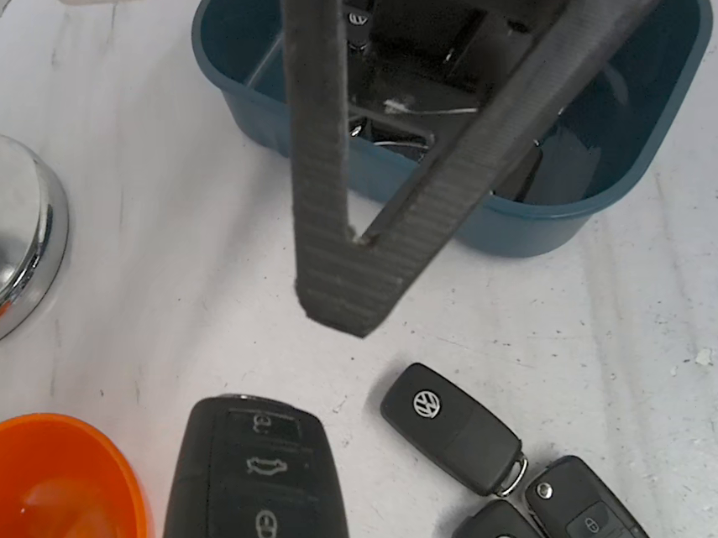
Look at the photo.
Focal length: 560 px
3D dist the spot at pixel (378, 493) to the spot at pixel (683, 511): 13.1 cm.
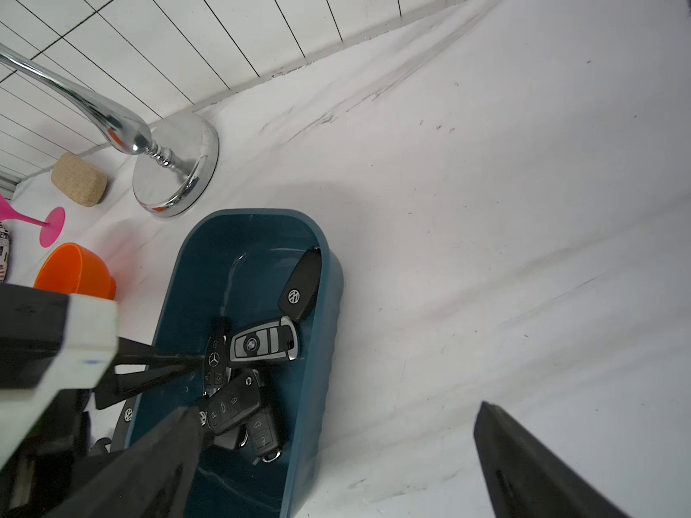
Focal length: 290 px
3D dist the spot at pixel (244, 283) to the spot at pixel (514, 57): 34.1 cm.
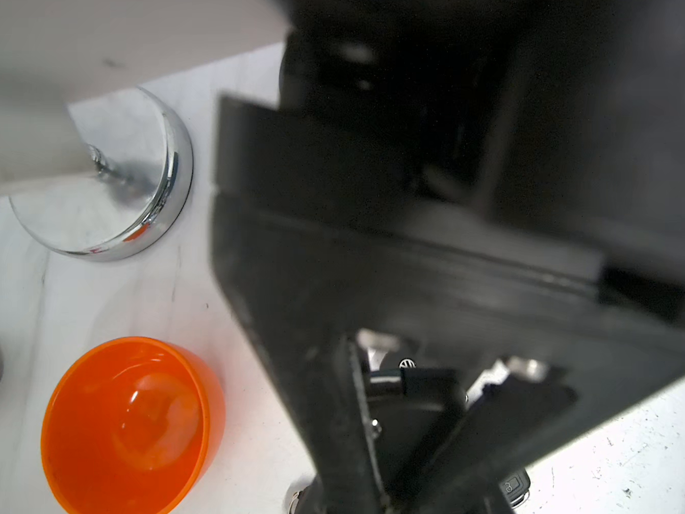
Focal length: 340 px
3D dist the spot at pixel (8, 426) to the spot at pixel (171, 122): 26.5 cm.
